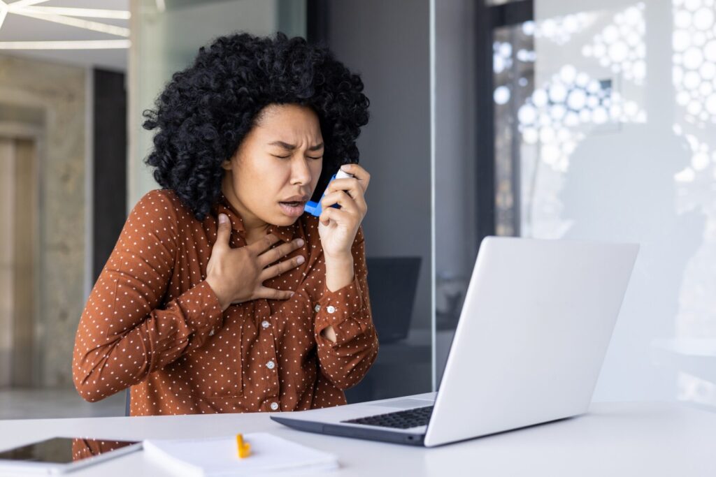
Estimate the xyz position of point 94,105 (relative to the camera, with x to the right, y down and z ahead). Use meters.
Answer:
(-2.24, -1.13, 7.18)

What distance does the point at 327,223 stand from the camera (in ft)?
5.06

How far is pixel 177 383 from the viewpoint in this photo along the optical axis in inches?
60.7

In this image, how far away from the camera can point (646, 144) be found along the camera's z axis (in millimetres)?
2625

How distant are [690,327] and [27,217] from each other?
19.0 feet

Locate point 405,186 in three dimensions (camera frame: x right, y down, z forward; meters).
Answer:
(0.18, -0.19, 3.15)

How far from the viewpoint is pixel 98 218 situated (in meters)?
7.14

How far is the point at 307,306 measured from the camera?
5.40 feet

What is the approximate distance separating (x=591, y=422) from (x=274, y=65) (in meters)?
0.90

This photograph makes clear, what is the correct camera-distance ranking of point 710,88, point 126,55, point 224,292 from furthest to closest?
point 126,55 > point 710,88 > point 224,292

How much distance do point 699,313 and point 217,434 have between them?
72.4 inches

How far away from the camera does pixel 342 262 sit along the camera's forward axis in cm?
153

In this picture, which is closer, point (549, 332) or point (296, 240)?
point (549, 332)

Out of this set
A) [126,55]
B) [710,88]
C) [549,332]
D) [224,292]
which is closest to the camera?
[549,332]

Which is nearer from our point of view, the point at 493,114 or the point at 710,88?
the point at 710,88

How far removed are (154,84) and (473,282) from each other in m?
2.58

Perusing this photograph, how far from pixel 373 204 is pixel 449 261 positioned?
1.32ft

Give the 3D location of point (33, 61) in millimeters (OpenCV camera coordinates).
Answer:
(-2535, -1384, 6609)

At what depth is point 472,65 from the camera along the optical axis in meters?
3.04

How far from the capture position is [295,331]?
63.6 inches

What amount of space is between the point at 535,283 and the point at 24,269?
664cm

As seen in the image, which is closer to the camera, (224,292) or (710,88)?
(224,292)

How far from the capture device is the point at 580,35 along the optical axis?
2.82 meters
